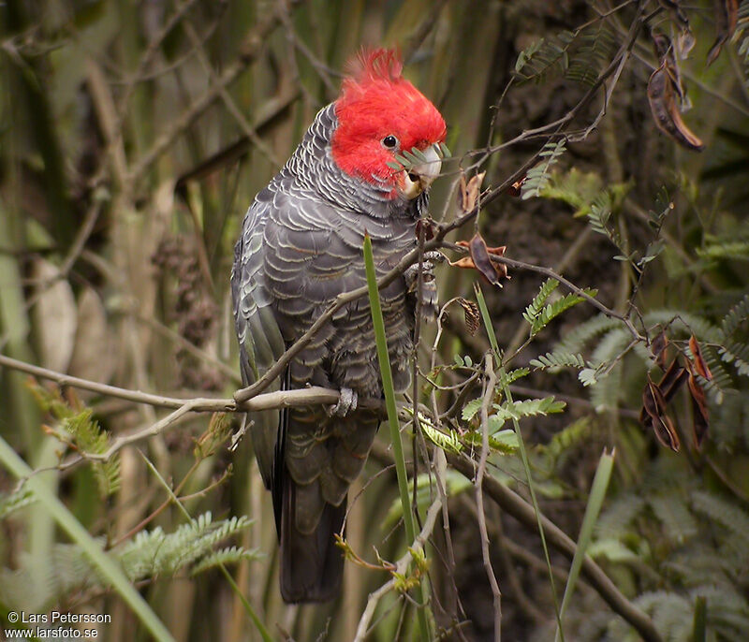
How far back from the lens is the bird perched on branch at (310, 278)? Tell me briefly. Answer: Its depth is about 66.3 centimeters.
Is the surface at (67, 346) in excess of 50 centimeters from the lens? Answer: Yes.
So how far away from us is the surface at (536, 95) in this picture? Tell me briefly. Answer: 79.5 centimeters.
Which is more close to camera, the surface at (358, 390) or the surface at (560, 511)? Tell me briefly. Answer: The surface at (358, 390), I think.
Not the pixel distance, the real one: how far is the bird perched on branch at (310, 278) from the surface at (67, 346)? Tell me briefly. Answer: 34.8 centimeters or so.
